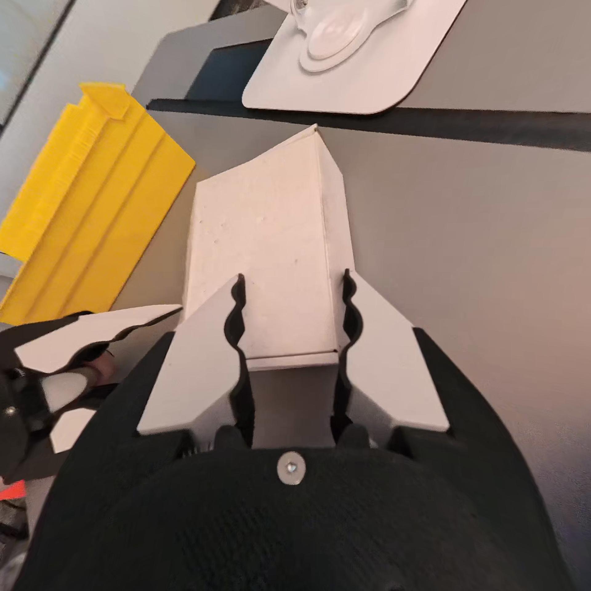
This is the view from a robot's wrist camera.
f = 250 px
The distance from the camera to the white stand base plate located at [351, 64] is 23.7 centimeters.
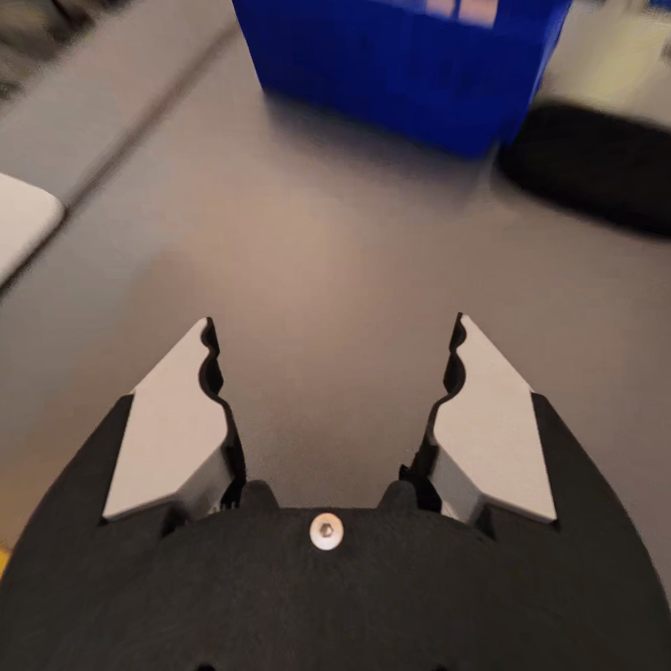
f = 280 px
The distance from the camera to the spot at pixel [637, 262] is 25.0 centimeters.
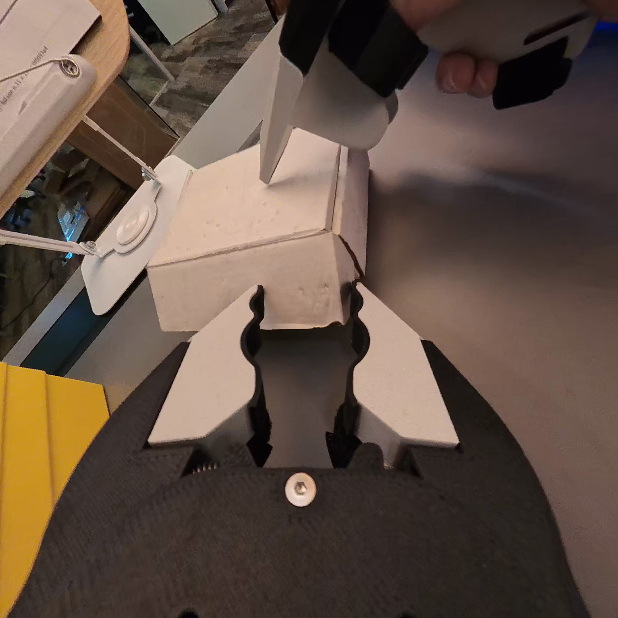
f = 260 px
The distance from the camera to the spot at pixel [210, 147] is 35.5 centimeters.
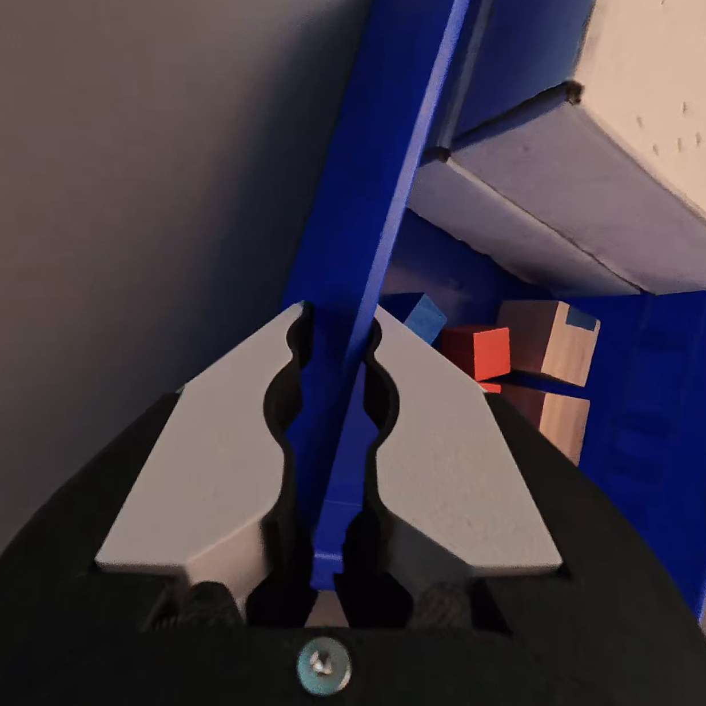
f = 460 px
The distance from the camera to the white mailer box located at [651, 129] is 15.0 centimeters.
